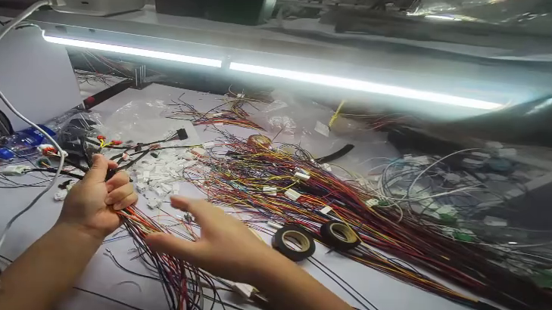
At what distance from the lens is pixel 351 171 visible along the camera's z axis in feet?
2.051

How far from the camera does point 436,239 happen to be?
1.749ft

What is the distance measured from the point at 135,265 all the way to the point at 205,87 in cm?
79.7

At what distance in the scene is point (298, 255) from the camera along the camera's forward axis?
409 mm

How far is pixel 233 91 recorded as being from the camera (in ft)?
2.896

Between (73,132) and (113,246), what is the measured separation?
30.2 centimetres

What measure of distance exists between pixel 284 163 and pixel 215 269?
1.214 ft

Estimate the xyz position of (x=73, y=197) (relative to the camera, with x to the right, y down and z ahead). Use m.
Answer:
(-0.222, 0.066, 0.215)

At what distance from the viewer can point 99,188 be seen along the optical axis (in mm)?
233

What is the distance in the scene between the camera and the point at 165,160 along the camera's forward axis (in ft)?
1.623

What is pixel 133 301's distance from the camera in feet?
0.892

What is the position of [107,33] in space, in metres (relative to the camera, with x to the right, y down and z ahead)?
(-0.205, -0.207, 0.247)

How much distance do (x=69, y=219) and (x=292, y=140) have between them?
53.2 centimetres

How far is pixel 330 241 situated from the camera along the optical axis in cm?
45.5

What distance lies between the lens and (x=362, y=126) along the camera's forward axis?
2.678ft

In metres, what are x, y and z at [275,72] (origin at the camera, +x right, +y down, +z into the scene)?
(-0.003, -0.136, 0.308)
